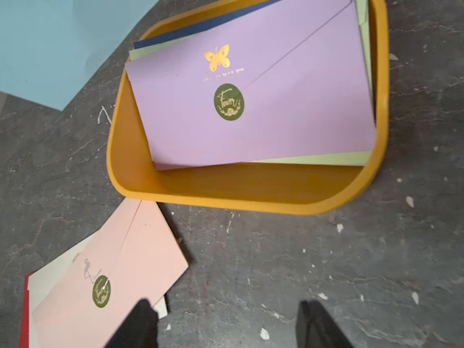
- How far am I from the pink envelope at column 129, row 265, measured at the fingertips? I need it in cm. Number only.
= 26.9
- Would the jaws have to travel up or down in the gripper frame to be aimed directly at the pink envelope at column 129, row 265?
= down
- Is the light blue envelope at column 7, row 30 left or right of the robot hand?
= left
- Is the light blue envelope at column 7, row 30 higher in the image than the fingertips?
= yes
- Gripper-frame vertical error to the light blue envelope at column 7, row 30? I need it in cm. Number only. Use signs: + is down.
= -6.3
